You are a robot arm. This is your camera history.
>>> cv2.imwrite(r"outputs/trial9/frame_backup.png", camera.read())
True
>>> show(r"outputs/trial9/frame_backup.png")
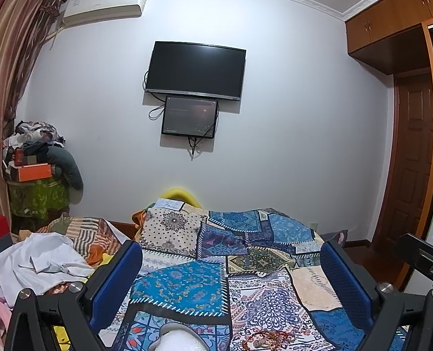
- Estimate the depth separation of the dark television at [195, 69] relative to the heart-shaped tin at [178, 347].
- 3.9 feet
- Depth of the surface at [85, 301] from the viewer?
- 0.2 feet
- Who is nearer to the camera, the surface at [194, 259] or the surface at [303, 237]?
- the surface at [194, 259]
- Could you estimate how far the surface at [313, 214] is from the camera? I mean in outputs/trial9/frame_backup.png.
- 6.0 feet
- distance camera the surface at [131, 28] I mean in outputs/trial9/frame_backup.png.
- 4.6 feet
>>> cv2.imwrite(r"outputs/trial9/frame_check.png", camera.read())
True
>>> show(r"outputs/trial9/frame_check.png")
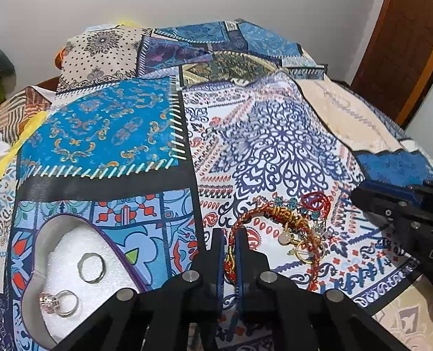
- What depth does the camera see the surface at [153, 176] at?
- 0.6 feet
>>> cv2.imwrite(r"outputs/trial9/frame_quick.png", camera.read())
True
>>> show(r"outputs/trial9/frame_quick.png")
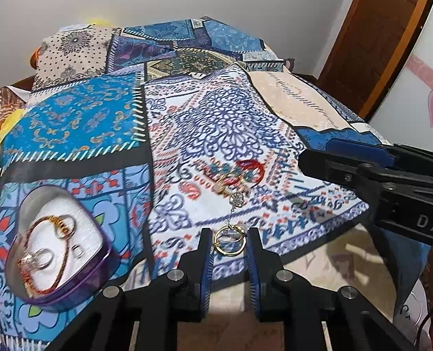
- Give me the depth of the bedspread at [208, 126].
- 0.7 feet
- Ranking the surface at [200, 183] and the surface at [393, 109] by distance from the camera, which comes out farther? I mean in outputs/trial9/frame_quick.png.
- the surface at [393, 109]
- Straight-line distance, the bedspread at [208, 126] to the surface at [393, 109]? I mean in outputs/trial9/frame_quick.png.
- 4.1 feet
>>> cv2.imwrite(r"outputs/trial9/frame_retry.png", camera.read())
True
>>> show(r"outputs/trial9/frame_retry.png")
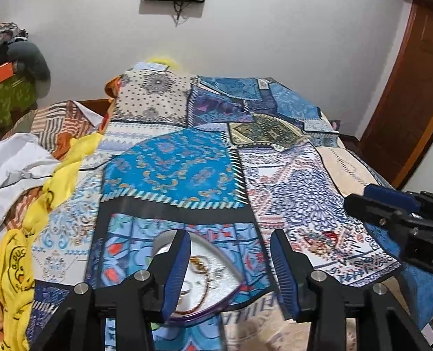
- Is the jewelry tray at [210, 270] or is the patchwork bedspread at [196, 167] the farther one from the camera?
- the patchwork bedspread
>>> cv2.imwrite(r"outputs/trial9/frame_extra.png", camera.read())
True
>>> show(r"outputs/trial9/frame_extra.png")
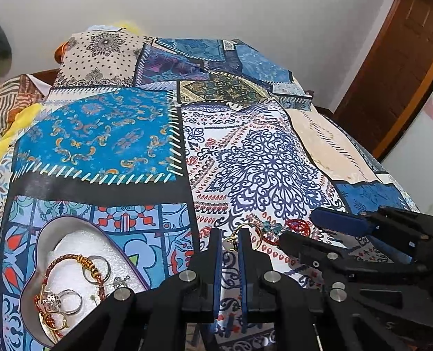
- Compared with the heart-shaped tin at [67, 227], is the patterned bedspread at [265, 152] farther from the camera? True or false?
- true
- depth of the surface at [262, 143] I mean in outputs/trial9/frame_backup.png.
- 5.5 feet
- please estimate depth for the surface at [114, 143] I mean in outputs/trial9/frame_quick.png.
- 0.7 feet
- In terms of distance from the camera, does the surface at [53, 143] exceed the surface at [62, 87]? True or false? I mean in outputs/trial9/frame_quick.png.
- false
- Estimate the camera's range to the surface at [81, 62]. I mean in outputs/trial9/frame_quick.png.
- 1.3 feet
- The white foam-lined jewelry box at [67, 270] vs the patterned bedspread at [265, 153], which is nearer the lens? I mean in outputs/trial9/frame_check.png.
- the white foam-lined jewelry box
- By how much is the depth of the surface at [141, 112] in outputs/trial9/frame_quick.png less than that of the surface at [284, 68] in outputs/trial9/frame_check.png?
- 0.8 feet
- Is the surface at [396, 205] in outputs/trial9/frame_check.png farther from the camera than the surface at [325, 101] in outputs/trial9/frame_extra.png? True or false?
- false
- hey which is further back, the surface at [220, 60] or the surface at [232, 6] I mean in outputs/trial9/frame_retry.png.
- the surface at [220, 60]
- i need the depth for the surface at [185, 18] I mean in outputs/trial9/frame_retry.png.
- 3.6 feet
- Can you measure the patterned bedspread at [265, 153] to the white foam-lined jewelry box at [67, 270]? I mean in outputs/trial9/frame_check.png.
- 0.6 feet
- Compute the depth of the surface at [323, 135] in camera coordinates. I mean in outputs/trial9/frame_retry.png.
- 2.1 feet
